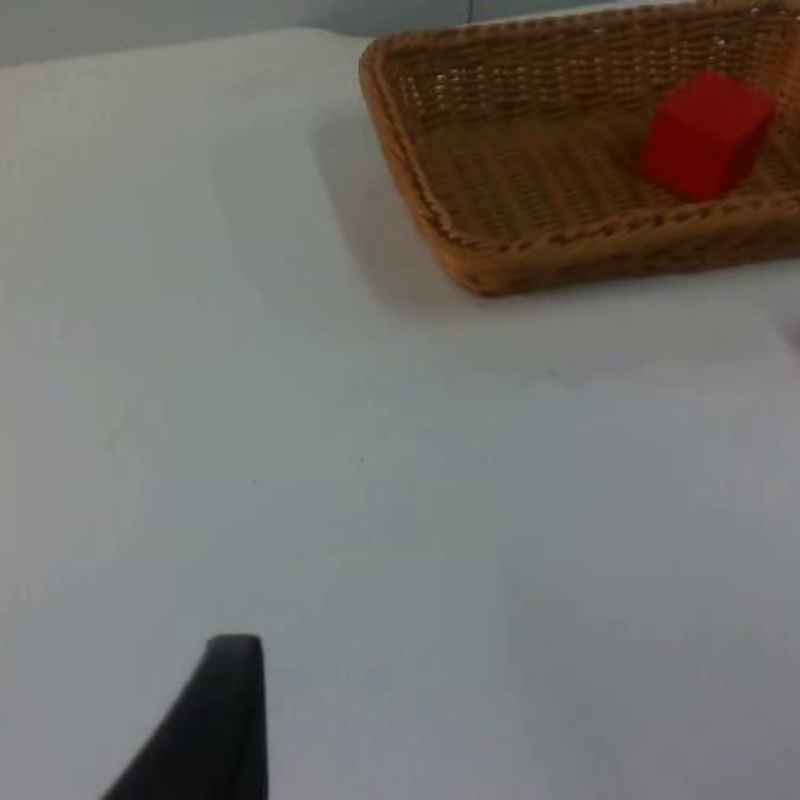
Ranking the red block and the basket by distance from the camera, which comes out farther? Format: JSON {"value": "basket"}
check: width of the red block < 10 cm? Format: JSON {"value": true}
